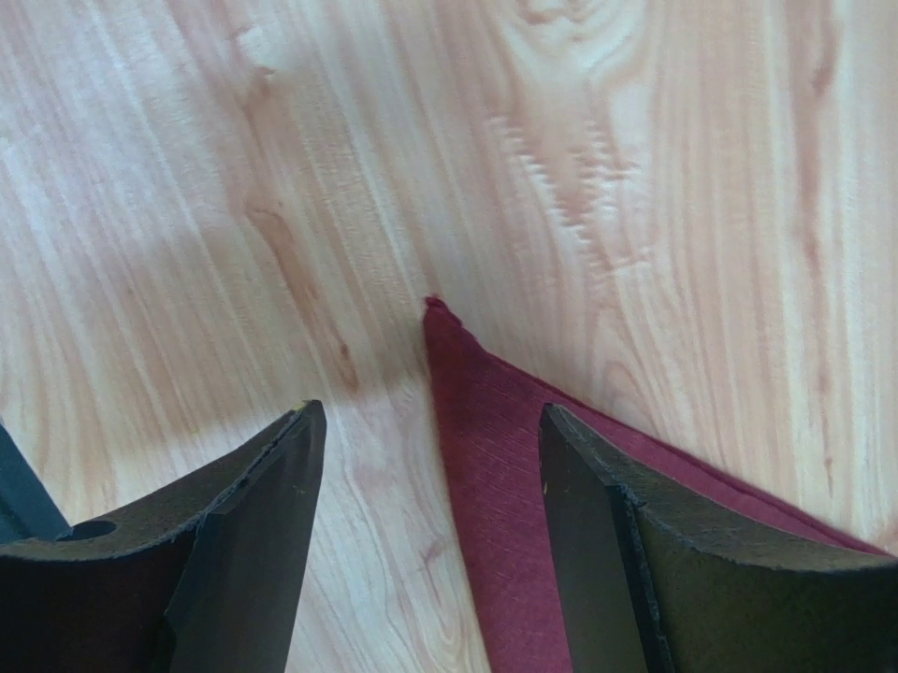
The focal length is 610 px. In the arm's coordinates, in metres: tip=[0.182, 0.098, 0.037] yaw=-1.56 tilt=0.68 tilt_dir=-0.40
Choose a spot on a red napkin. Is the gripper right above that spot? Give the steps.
Red napkin: pixel (489, 398)
Where the gripper would land: (399, 380)
Error right in the image ≈ 0.026 m
Error up in the image ≈ -0.005 m
Image right, in the arm's axes = (cos(yaw), sin(yaw)) = (cos(-1.56), sin(-1.56)) = (0.011, -1.000)
Image up, in the arm's axes = (-sin(yaw), cos(yaw)) = (1.000, 0.011)
Move = error right * image right + error up * image up = 0.026 * (0.011, -1.000) + (-0.005) * (1.000, 0.011) = (-0.005, -0.026) m
Target = tip + move = (0.182, 0.098) + (-0.005, -0.026) = (0.177, 0.072) m
Distance to move = sqrt((-0.005)^2 + (-0.026)^2) = 0.026 m
Lined up (within 0.02 m)? 0.026 >= 0.02, so no
